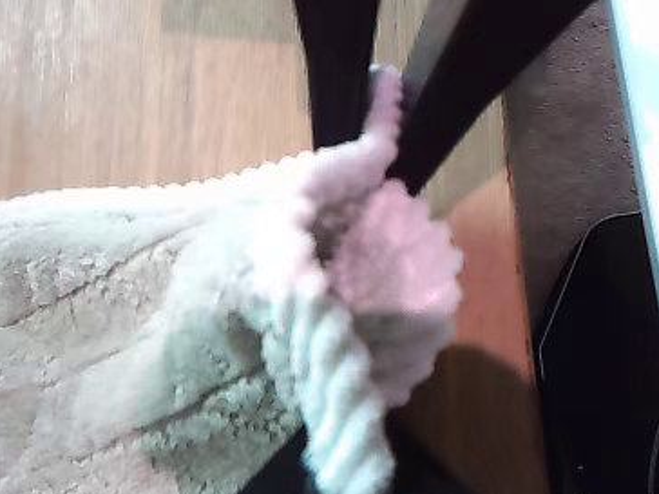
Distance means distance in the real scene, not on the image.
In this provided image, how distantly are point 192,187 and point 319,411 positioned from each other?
14.2 centimetres

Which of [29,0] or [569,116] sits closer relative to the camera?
[29,0]

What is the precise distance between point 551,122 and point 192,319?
0.89 meters

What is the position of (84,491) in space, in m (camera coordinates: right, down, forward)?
(-0.062, 0.062, 0.207)

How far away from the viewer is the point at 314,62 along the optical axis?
0.14m

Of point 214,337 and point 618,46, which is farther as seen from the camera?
point 618,46

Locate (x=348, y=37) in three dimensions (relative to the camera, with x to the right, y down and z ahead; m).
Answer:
(0.003, -0.034, 0.133)

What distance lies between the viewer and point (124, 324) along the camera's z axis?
221 millimetres

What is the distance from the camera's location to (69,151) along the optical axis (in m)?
0.26

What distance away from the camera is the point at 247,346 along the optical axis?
198 mm

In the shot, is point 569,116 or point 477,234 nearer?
point 477,234

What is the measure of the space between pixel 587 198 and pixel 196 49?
800 millimetres

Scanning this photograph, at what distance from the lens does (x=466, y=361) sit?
0.20 metres

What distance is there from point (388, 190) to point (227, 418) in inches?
3.33

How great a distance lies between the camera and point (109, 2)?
0.899 feet

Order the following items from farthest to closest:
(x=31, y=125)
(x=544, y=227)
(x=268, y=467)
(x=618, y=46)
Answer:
(x=544, y=227), (x=31, y=125), (x=618, y=46), (x=268, y=467)

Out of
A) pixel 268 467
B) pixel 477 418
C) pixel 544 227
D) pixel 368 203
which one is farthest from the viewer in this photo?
pixel 544 227

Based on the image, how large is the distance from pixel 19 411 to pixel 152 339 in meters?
0.04

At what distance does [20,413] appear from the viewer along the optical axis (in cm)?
22.0

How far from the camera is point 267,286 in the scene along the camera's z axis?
0.379 feet

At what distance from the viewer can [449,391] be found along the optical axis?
0.20 meters

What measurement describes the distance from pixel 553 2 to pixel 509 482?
4.42 inches

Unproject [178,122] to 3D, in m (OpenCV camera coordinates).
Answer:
(-0.046, -0.038, 0.250)
